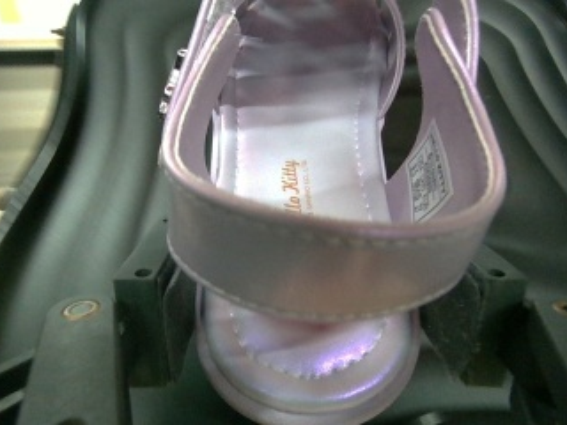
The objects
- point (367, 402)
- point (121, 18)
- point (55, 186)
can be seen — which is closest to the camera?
point (367, 402)

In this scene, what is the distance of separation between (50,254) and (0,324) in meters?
0.026

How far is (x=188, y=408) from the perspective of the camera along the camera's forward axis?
0.281ft

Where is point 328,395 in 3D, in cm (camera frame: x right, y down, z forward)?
(0.8, 3.3, 6.9)

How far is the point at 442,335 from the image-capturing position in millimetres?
82

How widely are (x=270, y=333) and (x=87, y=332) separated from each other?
0.106 ft

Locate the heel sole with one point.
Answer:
(307,349)

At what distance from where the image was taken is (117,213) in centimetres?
14.1

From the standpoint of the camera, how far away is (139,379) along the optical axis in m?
0.072

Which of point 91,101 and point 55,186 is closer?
point 55,186

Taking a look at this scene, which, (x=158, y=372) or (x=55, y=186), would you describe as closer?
(x=158, y=372)

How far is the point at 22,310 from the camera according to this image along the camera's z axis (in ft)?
0.379

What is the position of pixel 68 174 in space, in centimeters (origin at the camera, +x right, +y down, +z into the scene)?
(-8.4, -1.5, 14.5)

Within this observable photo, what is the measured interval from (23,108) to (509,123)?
1.311 metres

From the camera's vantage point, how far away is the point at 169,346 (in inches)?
2.78

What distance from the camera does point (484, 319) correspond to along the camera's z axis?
0.070m

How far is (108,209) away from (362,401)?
0.112 meters

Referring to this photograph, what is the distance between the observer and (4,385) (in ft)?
0.200
